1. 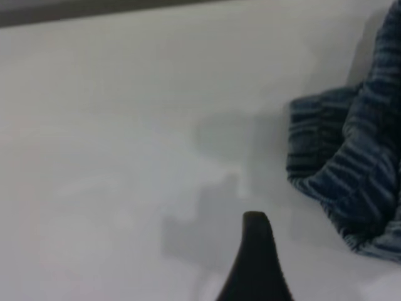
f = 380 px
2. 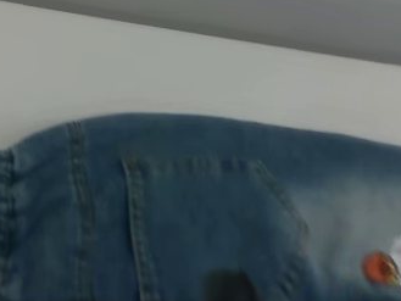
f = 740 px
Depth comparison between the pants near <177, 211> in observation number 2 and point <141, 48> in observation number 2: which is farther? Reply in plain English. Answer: Of the pair the pants near <177, 211> in observation number 2 and point <141, 48> in observation number 2, the one farther out is point <141, 48> in observation number 2.
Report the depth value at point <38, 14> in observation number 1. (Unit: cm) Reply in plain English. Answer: The range from the camera to point <38, 14> in observation number 1 is 27.3 cm.
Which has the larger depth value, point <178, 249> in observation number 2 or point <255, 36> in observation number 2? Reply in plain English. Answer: Between point <178, 249> in observation number 2 and point <255, 36> in observation number 2, the one lying at greater depth is point <255, 36> in observation number 2.
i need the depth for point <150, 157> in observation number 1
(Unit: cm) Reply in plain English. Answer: The range from the camera to point <150, 157> in observation number 1 is 25.1 cm.
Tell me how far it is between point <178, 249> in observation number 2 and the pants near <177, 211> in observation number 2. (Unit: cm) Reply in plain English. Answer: The 3D distance between point <178, 249> in observation number 2 and the pants near <177, 211> in observation number 2 comes to 3.0 cm.
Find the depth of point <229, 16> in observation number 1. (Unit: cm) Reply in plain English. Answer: The camera sees point <229, 16> in observation number 1 at a depth of 25.1 cm.
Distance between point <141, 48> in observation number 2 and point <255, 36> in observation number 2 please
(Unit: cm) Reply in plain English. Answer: Between point <141, 48> in observation number 2 and point <255, 36> in observation number 2, the distance is 12.8 cm.
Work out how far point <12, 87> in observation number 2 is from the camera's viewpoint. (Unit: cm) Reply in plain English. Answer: Looking through the camera, point <12, 87> in observation number 2 is about 55.9 cm away.
